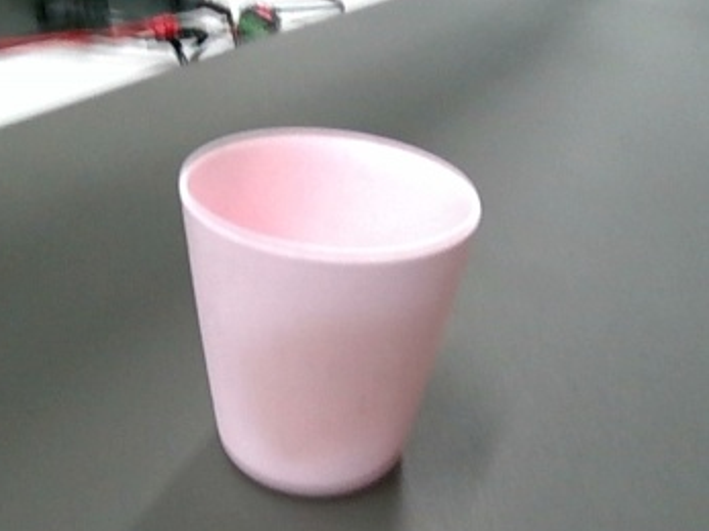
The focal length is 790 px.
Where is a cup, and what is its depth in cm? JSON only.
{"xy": [327, 307], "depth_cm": 17.5}
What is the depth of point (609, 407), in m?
0.274
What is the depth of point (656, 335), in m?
0.318
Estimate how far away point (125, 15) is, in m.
0.618
